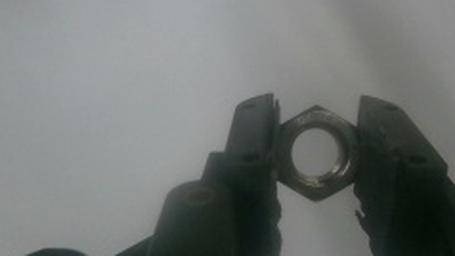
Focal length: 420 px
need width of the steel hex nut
0.019 m

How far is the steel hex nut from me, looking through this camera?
0.091 m

